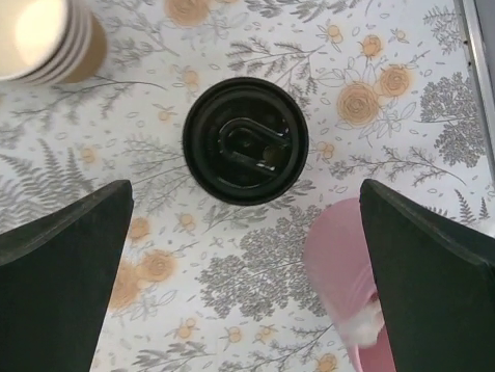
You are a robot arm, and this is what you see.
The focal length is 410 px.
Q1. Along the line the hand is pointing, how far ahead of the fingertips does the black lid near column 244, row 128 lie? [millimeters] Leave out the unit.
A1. 100

